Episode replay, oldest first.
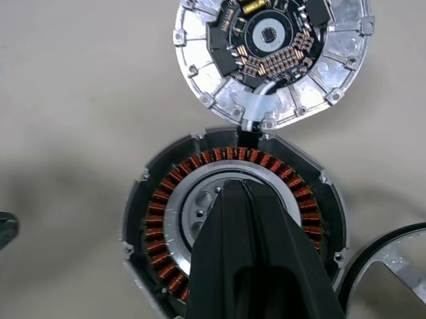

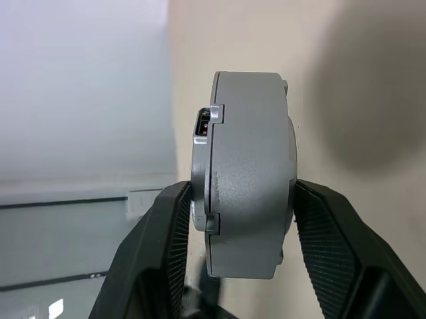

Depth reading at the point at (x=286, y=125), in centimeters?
About 9cm

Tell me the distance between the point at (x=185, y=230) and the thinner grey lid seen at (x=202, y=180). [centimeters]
About 2cm

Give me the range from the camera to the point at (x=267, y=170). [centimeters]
About 9cm

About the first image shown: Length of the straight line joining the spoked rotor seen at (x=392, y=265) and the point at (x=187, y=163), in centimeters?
About 9cm

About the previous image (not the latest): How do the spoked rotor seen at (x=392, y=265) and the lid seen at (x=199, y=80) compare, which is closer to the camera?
The spoked rotor

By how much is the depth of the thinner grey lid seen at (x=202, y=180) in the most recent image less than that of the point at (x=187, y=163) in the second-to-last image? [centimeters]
4cm

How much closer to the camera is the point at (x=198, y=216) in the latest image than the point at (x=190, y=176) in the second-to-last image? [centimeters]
3cm

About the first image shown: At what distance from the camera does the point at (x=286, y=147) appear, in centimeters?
About 13cm

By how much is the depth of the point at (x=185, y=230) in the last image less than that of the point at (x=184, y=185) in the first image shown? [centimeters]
4cm

